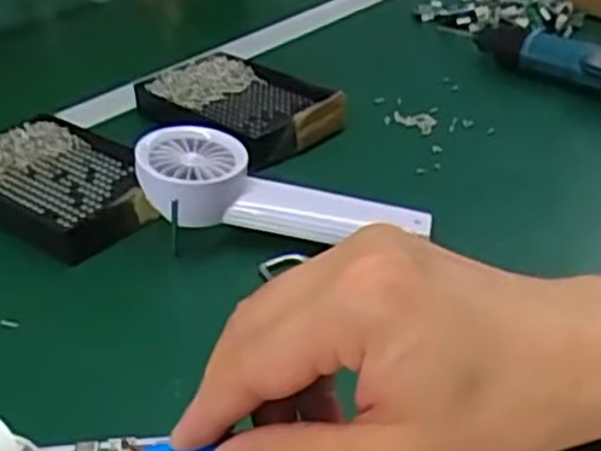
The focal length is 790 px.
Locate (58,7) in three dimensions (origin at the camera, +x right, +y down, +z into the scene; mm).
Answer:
(-326, -292, 1103)

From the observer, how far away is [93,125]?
61.7 centimetres

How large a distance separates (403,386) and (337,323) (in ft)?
0.09

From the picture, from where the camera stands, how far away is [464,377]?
224 millimetres

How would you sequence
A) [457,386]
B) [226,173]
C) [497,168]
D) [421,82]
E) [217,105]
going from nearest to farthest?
1. [457,386]
2. [226,173]
3. [497,168]
4. [217,105]
5. [421,82]

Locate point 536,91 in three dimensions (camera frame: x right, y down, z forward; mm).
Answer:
(184, -104, 625)

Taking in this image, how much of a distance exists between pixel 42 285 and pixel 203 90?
0.22 m

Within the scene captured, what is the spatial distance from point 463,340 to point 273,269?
23.1 centimetres

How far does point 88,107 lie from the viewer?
626 mm

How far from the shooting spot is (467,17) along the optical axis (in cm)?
75.1

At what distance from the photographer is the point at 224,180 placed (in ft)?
1.45

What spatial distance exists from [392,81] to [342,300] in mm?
557

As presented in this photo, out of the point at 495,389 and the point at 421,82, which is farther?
the point at 421,82

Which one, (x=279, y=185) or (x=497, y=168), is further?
(x=497, y=168)

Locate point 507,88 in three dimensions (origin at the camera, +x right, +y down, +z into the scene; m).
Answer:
(0.164, -0.107, 0.635)

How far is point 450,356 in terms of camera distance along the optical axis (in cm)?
22.2

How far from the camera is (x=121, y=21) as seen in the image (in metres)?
1.18

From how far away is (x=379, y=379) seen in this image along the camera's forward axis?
0.748 feet

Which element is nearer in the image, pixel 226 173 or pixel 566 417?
pixel 566 417

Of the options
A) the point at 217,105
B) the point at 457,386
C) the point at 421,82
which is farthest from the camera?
the point at 421,82

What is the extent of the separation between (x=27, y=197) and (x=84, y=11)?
704 millimetres

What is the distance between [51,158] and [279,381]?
0.34 meters

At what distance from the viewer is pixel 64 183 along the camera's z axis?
508 millimetres
